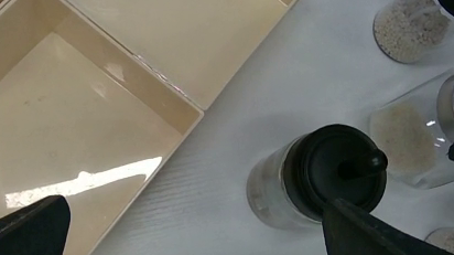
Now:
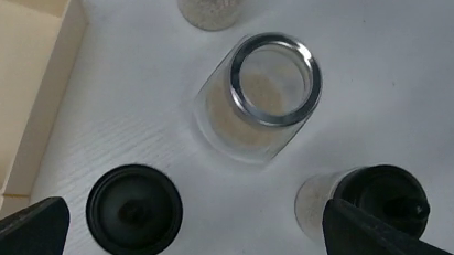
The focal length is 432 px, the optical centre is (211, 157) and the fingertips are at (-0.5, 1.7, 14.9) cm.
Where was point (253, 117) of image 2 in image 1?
out of view
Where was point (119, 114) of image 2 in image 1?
[293, 97]
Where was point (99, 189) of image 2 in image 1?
[317, 138]
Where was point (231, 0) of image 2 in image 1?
[431, 38]
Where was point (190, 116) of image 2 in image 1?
[361, 123]
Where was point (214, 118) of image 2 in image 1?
[385, 133]
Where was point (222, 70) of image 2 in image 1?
[435, 87]
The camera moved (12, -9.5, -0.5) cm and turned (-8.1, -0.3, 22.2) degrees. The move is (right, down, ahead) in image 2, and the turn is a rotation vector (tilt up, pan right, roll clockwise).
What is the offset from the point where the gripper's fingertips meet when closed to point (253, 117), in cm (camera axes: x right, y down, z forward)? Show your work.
Match in image 1: out of view, so can't triangulate
Estimated depth ≈ 29.5 cm
Right of the camera = (x − centre x) × depth / focal length = (253 − 211) × 29.5 / 432 = 2.9 cm
Down from the camera = (y − centre y) × depth / focal length = (117 − 157) × 29.5 / 432 = -2.7 cm
From the fingertips = (right, down, depth) − fingertips = (2.9, -2.7, 29.5) − (-0.5, 1.7, 14.9) = (3.4, -4.4, 14.6) cm
Between the fingers? no
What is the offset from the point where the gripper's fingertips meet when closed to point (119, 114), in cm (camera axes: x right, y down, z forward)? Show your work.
Match in image 1: (293, 97)
Lens distortion: small
With the camera's turn undone = (293, 97) rotated by (8.1, 0.3, -22.2) degrees = (256, 6)
Parallax in x = 256 − 119 = 137 px
Pixels from centre = 256 − 211 = 45 px
Depth = (focal length × move right − pixels from centre × move ahead) / parallax = (432 × 12 − 45 × (-0.5)) / 137 = (5184 − (-22.5)) / 137 = 5206.5 / 137 = 38.0 cm
Right of the camera = (x − centre x) × depth / focal length = (119 − 211) × 38.0 / 432 = -8.1 cm
Down from the camera = (y − centre y) × depth / focal length = (114 − 157) × 38.0 / 432 = -3.8 cm
From the fingertips = (right, down, depth) − fingertips = (-8.1, -3.8, 38.0) − (-0.5, 1.7, 14.9) = (-7.6, -5.5, 23.1) cm
Between the fingers? no
